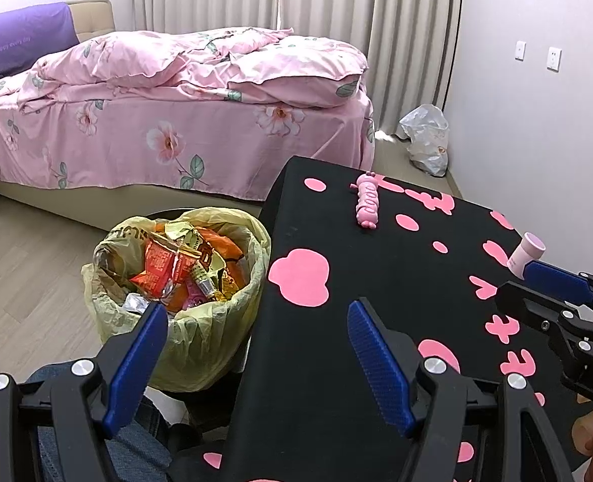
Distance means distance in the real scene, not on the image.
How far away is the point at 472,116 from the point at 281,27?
4.976ft

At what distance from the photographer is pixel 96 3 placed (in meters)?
1.506

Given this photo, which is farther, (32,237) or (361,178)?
(32,237)

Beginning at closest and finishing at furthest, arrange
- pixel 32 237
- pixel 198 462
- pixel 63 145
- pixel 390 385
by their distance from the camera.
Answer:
pixel 390 385 < pixel 198 462 < pixel 63 145 < pixel 32 237

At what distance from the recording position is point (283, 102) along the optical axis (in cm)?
64.3

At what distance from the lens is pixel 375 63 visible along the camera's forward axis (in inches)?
79.26

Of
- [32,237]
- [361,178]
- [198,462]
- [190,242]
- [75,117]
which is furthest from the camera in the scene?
[32,237]

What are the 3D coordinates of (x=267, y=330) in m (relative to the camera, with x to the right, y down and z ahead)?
(-0.025, 0.080, 0.267)

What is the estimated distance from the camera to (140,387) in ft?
0.261

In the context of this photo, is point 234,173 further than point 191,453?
Yes

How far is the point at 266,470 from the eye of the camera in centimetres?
16.8

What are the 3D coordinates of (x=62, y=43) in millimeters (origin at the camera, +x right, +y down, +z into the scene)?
(-1509, -1328, 1294)

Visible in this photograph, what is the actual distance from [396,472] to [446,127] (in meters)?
1.975

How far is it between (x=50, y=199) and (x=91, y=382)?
134.9 cm

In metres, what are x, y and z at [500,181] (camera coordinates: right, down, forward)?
(0.942, -0.253, 1.171)

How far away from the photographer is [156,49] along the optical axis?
0.599m

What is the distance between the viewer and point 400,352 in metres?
0.083

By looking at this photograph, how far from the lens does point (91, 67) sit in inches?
24.62

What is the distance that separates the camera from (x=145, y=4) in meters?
1.908

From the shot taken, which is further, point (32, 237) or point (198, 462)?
point (32, 237)

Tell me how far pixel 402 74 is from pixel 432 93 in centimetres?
27.7

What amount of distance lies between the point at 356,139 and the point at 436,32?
6.279 feet

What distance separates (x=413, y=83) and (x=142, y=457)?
253.0 centimetres
